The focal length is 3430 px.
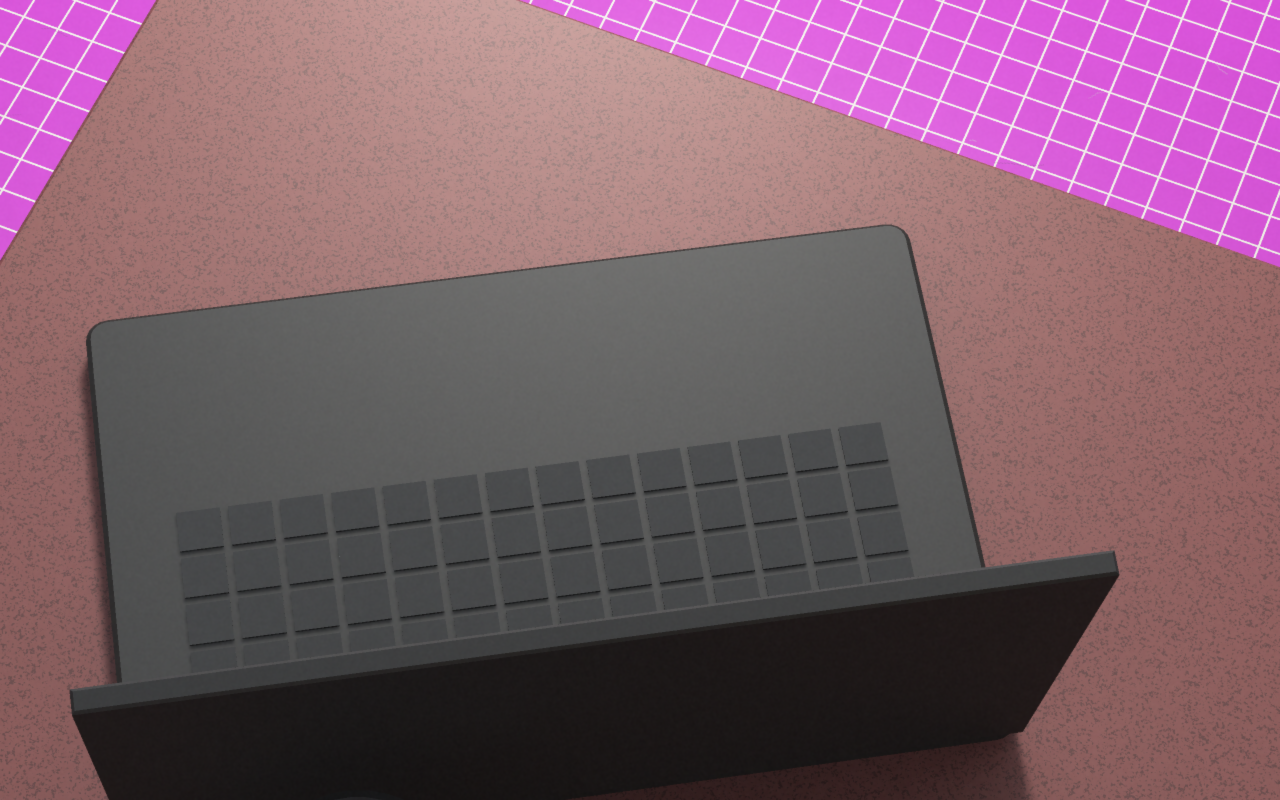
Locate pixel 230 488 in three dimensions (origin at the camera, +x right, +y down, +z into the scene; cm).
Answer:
(-15.1, 3.3, 126.4)

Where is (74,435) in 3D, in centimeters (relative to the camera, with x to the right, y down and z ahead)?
(-21.2, 1.3, 128.7)

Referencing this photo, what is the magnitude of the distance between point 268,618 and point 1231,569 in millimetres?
354

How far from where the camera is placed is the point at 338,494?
4.143ft

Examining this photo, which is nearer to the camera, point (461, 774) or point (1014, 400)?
point (461, 774)

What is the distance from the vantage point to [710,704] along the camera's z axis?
1119 millimetres

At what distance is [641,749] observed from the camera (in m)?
1.163

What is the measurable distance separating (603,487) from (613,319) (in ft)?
0.239

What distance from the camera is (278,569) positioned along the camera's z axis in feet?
4.092

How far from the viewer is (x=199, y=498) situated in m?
1.262

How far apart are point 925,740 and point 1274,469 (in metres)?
0.183

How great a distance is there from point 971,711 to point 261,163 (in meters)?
0.369

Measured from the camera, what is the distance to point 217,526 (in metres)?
1.255

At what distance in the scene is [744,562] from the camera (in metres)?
1.252

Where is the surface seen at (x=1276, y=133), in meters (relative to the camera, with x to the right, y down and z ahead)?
(0.403, -0.169, 2.175)

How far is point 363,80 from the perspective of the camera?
136.9 centimetres

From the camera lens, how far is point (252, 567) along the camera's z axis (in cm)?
124.7

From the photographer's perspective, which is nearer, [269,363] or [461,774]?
[461,774]

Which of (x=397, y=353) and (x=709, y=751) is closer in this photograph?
(x=709, y=751)

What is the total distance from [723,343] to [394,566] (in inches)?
6.08

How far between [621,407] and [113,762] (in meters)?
0.286
